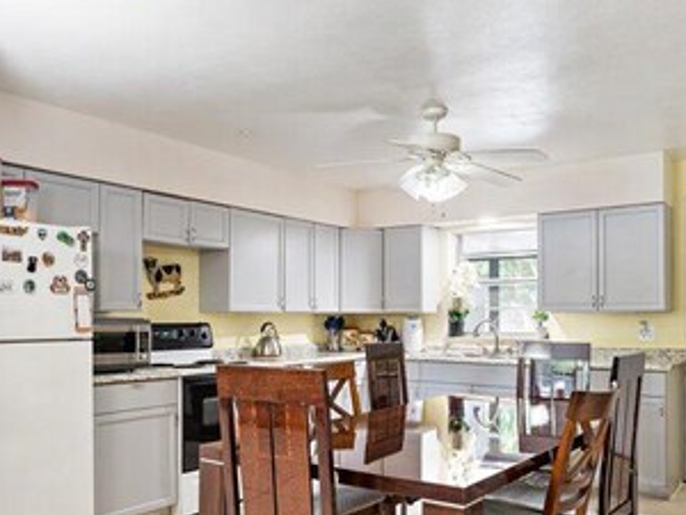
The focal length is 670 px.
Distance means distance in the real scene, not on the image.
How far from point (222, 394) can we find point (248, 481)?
0.90ft

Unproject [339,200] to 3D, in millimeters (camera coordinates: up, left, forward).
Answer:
(495, 28, 6160)

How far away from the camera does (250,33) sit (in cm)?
290

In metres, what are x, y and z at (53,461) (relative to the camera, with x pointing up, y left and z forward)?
(-0.97, 1.37, 3.10)

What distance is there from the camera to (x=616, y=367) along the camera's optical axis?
8.98 ft

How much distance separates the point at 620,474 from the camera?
283cm

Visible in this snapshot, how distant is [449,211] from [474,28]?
3099mm

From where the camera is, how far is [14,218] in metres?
3.20

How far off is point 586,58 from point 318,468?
230 centimetres

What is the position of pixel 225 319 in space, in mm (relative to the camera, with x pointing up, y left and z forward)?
(-496, 914, 5204)

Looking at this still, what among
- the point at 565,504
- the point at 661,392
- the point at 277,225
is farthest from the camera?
the point at 277,225

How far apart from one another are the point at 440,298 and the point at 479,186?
1.12 metres

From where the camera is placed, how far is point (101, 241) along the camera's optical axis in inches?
159

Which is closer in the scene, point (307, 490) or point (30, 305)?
point (307, 490)

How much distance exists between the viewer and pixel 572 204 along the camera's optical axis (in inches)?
204

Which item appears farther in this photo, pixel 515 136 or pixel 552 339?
pixel 552 339

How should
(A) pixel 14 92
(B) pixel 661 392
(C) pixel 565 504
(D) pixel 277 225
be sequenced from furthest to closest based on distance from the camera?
(D) pixel 277 225
(B) pixel 661 392
(A) pixel 14 92
(C) pixel 565 504

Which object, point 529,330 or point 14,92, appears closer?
point 14,92

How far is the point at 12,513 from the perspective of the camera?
2929 millimetres

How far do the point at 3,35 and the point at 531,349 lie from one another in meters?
3.26

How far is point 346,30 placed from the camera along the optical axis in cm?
287

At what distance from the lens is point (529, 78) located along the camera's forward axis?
341 centimetres

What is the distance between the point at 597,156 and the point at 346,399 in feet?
8.66
